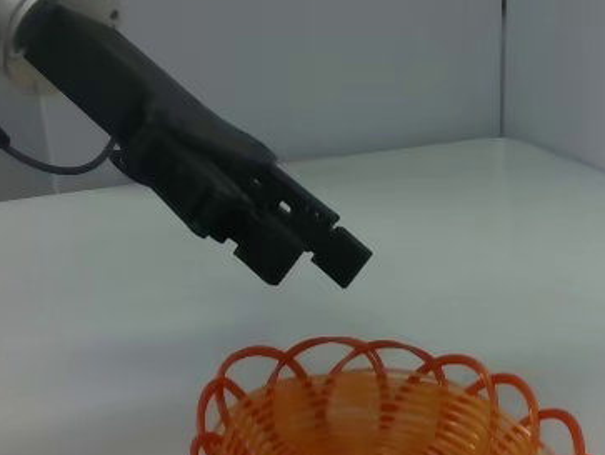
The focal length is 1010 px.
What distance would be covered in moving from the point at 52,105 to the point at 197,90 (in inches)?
4.36

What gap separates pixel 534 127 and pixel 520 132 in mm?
22

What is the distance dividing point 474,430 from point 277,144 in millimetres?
498

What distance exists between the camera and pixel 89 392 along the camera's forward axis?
1.533 ft

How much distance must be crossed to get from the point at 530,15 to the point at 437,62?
8.6 cm

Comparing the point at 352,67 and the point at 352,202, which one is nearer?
the point at 352,202

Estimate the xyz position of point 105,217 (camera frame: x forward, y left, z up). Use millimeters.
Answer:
(722, 139, 7)

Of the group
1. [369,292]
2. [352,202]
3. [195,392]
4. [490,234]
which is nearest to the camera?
[195,392]

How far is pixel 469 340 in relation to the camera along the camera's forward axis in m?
0.495

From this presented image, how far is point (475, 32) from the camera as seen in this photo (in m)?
0.861

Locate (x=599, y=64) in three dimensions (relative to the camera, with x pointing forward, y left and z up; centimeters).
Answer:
(75.1, -22.2, 12.2)

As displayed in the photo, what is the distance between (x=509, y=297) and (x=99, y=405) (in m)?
0.226

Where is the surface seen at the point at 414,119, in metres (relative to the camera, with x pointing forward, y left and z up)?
(0.868, -0.096, 0.094)

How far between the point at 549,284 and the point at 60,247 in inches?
12.36

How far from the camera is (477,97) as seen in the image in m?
0.880

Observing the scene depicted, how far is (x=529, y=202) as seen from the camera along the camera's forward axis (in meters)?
0.703

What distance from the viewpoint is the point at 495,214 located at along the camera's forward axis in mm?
683

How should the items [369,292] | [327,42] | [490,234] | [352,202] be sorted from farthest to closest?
[327,42] > [352,202] > [490,234] > [369,292]

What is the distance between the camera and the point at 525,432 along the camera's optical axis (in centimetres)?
34.8

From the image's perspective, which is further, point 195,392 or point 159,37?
point 159,37

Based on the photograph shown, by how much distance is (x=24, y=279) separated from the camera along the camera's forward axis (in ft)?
2.005

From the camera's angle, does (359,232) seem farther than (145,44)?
No

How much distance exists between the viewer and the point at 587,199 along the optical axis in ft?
2.313
